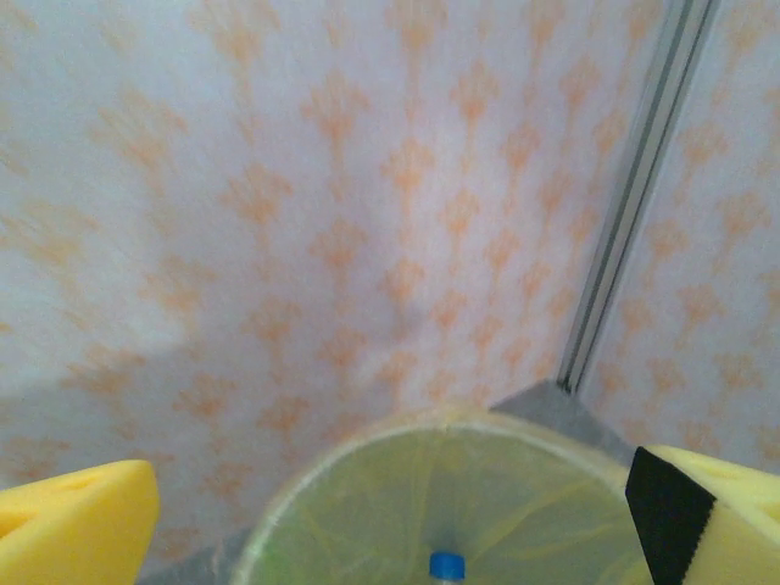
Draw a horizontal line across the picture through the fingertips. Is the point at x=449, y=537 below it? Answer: yes
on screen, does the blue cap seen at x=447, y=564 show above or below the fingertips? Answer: below
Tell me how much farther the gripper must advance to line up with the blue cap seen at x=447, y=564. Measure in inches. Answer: ~7.7 inches
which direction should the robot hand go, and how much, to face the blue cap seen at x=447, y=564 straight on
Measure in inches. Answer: 2.0 inches to the right; 12.3 inches down
